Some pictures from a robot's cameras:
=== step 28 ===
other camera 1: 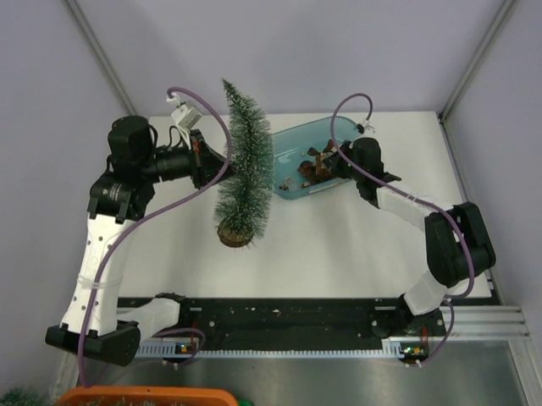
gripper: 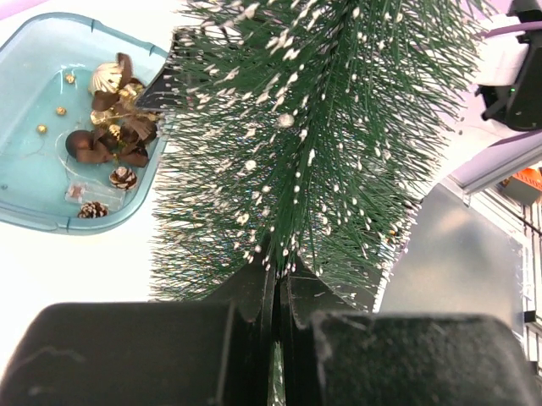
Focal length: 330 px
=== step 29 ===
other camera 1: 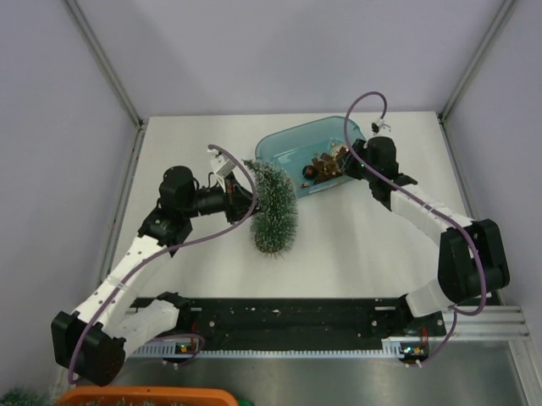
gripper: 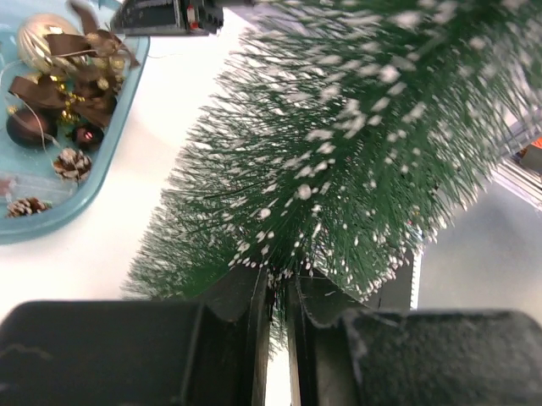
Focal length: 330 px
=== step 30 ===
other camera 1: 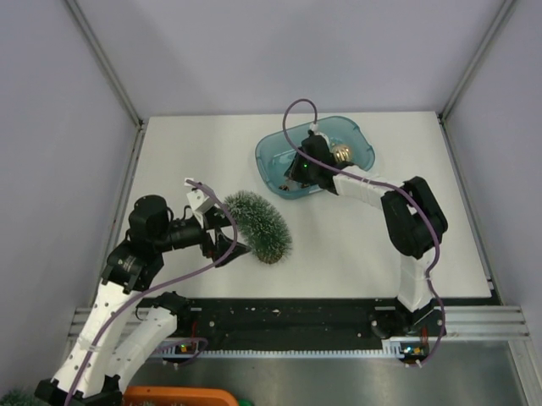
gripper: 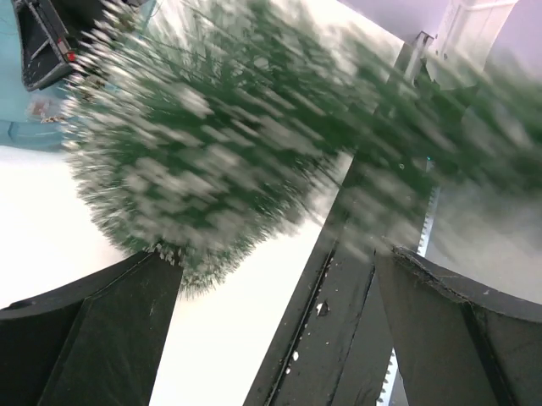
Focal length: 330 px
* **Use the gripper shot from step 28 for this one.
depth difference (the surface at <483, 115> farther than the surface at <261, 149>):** 290 millimetres
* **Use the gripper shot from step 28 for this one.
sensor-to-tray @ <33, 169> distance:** 490 millimetres
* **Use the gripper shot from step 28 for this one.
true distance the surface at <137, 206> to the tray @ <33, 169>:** 186 millimetres
